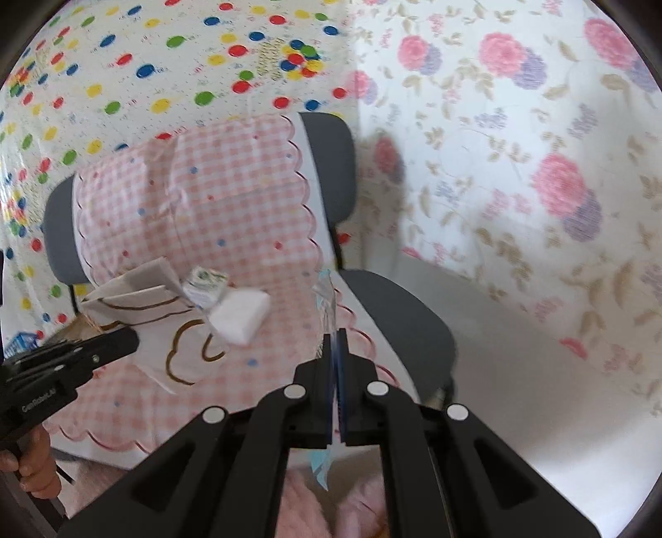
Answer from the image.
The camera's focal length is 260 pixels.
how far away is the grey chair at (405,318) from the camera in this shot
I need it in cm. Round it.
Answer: 35 cm
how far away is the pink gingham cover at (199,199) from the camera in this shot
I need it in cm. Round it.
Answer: 43 cm
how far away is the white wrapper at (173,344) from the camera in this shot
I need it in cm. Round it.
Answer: 16 cm
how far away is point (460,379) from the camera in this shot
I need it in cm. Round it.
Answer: 61 cm
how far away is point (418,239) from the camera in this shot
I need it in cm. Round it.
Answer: 65 cm
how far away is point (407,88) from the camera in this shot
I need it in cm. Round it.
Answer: 50 cm
